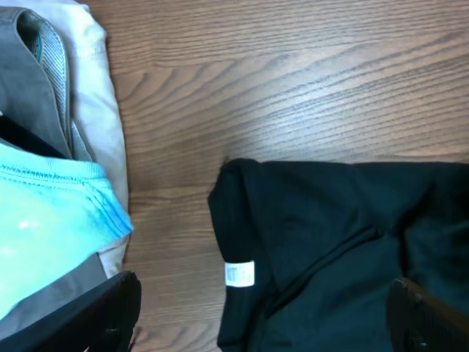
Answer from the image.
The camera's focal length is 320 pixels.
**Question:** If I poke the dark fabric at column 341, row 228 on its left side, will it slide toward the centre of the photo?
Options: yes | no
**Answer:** no

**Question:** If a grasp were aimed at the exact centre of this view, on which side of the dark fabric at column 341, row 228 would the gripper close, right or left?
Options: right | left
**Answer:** left

